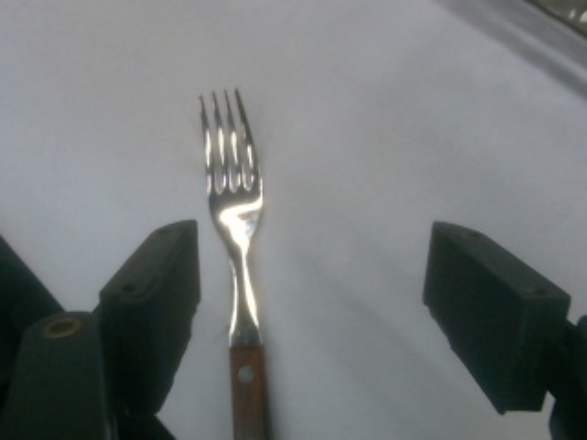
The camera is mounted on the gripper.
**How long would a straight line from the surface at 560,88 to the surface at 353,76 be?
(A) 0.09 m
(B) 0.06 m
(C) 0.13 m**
A

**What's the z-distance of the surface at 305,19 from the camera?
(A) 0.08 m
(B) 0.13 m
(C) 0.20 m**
C

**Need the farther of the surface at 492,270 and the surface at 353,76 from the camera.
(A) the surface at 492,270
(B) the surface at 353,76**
B

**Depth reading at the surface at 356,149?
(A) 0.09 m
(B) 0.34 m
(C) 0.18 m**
C

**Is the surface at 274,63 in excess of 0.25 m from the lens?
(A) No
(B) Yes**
A

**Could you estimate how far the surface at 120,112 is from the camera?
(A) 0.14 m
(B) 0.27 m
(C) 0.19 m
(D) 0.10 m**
C

